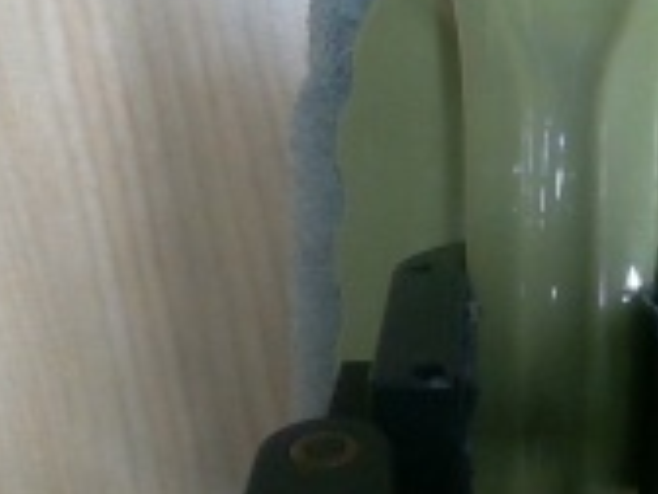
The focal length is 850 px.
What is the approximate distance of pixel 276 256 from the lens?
0.187 metres

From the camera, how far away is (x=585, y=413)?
8.8cm

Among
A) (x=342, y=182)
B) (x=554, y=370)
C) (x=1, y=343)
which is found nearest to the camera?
(x=554, y=370)

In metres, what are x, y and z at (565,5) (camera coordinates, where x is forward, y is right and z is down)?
(0.090, 0.026, -0.026)

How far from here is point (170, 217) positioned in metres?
0.180

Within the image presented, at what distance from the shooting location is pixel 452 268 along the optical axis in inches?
3.70

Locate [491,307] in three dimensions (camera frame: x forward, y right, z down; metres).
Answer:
(0.090, 0.018, 0.007)

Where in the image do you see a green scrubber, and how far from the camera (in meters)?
(558, 205), 0.089 meters

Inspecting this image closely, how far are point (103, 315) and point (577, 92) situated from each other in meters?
0.115

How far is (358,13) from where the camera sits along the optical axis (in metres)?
0.112

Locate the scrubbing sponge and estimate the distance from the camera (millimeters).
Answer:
(558, 299), 89 millimeters

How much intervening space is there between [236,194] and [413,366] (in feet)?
0.370

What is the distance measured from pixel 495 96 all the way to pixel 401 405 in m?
0.036

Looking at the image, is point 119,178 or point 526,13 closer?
point 526,13

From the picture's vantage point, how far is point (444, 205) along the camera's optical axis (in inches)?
3.93

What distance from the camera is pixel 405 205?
10.4cm

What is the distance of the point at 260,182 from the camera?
0.186 meters

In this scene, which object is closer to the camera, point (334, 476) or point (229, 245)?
point (334, 476)

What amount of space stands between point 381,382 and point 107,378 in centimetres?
11.2
